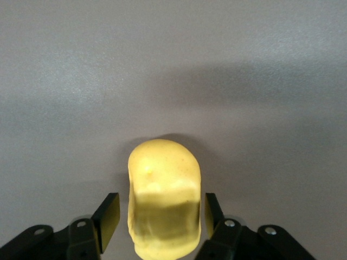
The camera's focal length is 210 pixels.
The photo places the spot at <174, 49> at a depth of 15 centimetres.
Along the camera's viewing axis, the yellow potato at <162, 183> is 14 centimetres out.
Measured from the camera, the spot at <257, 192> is 17 centimetres away.
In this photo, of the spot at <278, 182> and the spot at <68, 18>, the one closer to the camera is the spot at <68, 18>.
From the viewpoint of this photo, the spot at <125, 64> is 15 centimetres away.
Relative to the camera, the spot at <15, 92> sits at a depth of 16 centimetres.
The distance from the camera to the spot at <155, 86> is 16 centimetres.
